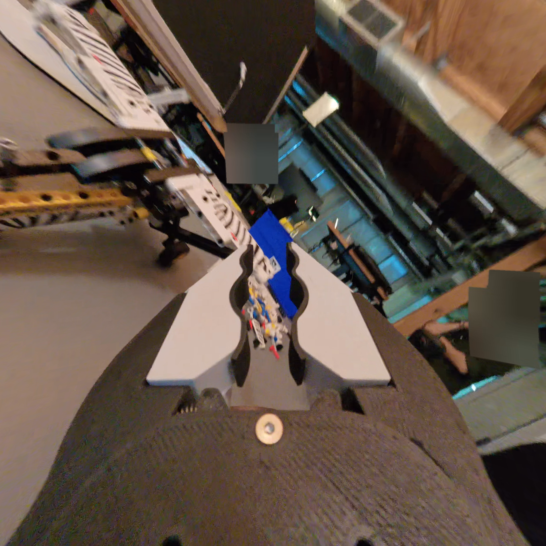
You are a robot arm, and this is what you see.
Prompt: Depth order question: does the spot at pixel (107, 287) come after the spot at pixel (365, 316) going away from the camera?
[a] Yes [b] No
Response: a

Prompt: Need to know how much deeper the spot at pixel (486, 35) is than the spot at pixel (104, 344).
[a] 3.894m [b] 7.001m [c] 2.166m [d] 1.205m
Response: c

Prompt: The spot at pixel (539, 74) is how far from the camera?
[a] 1.074m [b] 1.827m [c] 0.632m
Response: b

Prompt: Looking at this photo, what's the depth of the spot at pixel (326, 26)?
[a] 1.701m [b] 2.960m
Response: b

Prompt: Tell me how far into the scene the spot at pixel (158, 259) sits, measured from the camera.
[a] 0.339m [b] 0.235m
Response: b

